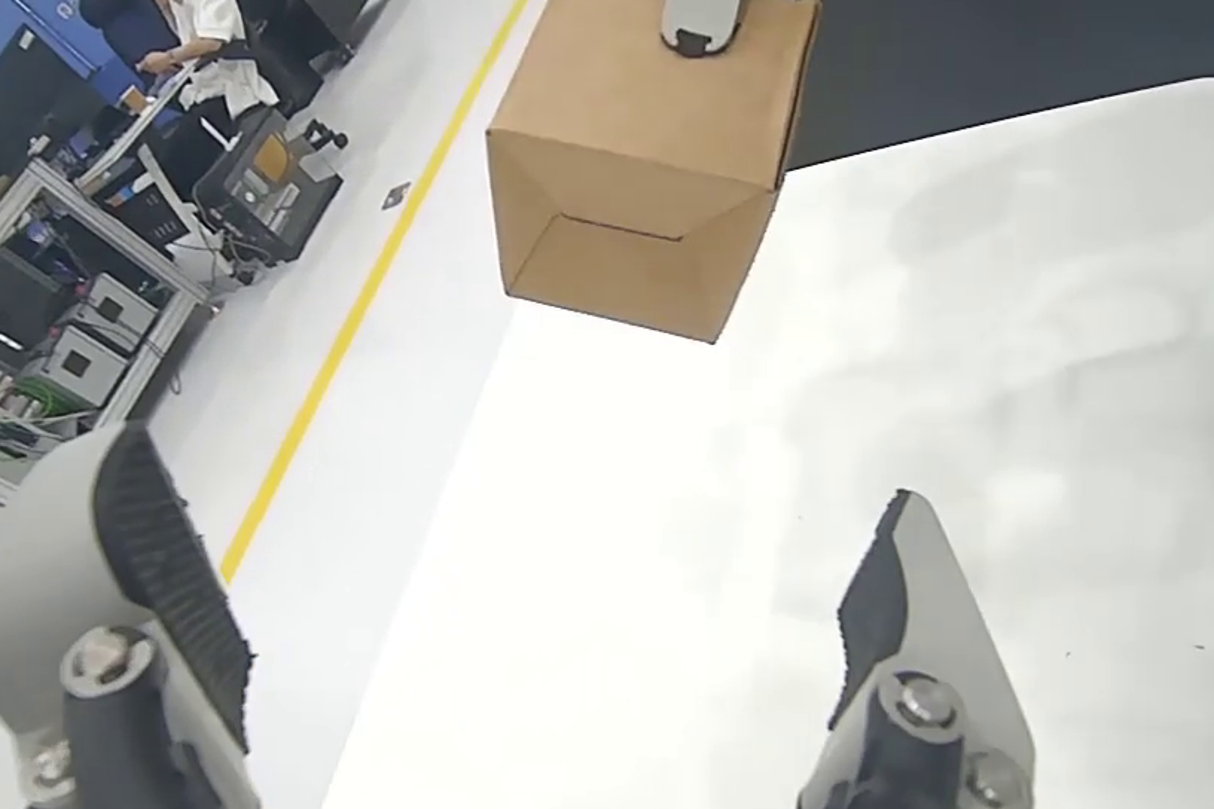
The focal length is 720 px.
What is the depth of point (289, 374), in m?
2.49
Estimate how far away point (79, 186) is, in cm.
280.3
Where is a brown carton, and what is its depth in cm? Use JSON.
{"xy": [634, 164], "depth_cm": 20.4}
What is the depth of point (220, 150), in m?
2.98
